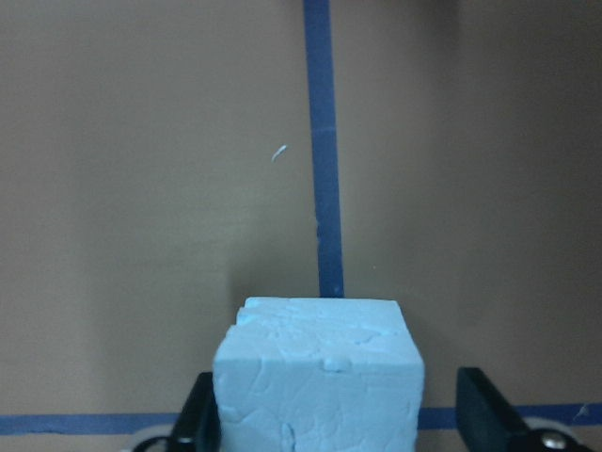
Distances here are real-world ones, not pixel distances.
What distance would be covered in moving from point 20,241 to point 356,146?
145mm

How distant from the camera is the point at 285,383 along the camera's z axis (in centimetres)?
12.1

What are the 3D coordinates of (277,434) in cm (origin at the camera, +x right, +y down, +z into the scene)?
(-0.8, 5.9, 12.4)

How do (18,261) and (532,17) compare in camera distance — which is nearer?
(532,17)

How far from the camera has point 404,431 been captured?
0.12 meters

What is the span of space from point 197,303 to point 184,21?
0.11 m

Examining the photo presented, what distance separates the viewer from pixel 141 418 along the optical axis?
192mm

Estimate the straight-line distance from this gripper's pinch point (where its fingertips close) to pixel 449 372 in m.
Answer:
0.05

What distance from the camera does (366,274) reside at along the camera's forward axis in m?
0.18

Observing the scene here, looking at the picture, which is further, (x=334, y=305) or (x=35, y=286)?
(x=35, y=286)

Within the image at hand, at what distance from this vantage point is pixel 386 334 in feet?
0.46

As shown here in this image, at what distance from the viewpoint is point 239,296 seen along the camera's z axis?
0.18 meters

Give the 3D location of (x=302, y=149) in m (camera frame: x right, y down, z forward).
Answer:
(0.000, -0.031, 0.171)

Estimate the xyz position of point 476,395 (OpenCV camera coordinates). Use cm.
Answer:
(5.0, 4.9, 12.6)

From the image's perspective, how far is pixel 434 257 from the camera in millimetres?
174

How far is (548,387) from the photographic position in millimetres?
178

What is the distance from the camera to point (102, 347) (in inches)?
7.40

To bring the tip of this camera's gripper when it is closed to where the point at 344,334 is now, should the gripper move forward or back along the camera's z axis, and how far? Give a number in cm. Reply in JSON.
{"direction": "back", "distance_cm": 2.3}

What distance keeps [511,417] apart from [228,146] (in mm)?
131

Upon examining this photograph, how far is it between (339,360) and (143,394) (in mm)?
111

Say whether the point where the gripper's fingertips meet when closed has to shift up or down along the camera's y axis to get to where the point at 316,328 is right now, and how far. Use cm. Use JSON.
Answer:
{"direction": "up", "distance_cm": 2.5}

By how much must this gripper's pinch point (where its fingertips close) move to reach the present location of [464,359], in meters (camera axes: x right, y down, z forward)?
(0.053, -0.004, 0.019)

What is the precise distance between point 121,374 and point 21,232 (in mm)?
74

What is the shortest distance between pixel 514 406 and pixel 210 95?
177 millimetres
